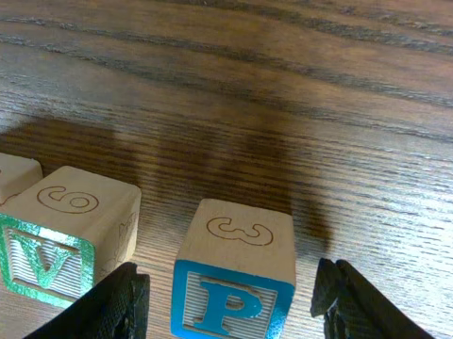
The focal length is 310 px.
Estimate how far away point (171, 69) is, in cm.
8.6
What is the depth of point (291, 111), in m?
0.084
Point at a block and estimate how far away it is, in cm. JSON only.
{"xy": [233, 286], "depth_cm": 7.5}
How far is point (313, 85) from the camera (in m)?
0.080
